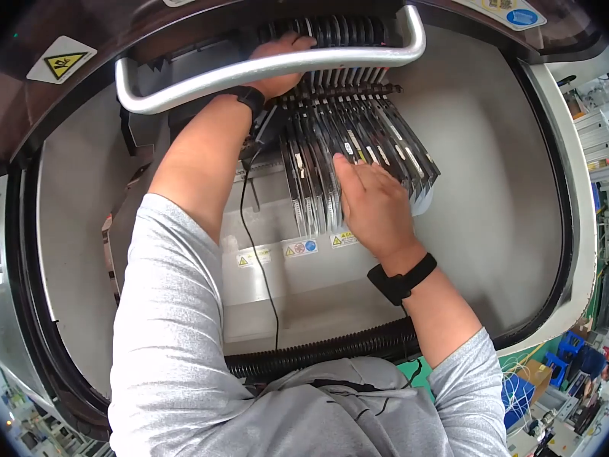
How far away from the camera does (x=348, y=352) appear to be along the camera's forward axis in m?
0.438

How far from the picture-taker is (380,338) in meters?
0.449

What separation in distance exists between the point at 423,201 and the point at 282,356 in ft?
1.390

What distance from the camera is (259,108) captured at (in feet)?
0.946

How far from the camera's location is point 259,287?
66.3 cm

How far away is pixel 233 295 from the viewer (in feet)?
2.144

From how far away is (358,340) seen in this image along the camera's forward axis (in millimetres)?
456

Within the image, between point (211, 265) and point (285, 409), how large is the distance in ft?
0.579

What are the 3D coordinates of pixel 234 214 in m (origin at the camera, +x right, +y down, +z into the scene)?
(-0.196, -0.041, 0.636)

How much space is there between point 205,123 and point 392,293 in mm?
334

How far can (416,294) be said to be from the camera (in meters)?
0.273

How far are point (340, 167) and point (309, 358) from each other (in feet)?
1.253

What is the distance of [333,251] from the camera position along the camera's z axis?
0.619 m

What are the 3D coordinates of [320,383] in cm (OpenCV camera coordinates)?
(2.6, 25.7, 32.9)

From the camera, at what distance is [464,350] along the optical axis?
218 millimetres

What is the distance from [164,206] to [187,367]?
0.138m

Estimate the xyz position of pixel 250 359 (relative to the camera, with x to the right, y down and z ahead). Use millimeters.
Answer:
(-119, 284, 446)

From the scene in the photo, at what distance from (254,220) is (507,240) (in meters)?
0.606

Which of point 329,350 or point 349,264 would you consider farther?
point 349,264
